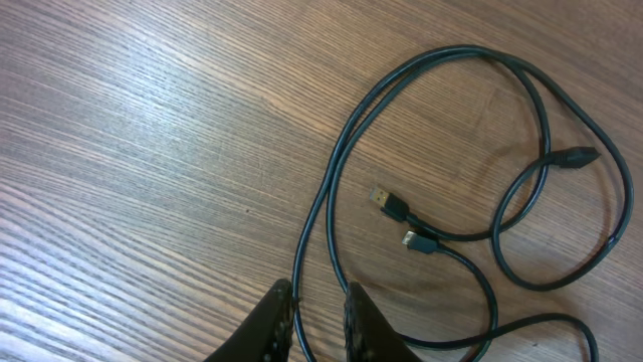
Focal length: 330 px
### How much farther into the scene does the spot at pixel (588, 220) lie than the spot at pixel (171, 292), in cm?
4.9

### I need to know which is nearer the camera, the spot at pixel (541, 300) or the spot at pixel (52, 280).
spot at pixel (52, 280)

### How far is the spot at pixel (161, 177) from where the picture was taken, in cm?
23.1

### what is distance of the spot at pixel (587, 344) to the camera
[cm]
28.4

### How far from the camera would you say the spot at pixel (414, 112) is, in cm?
25.8

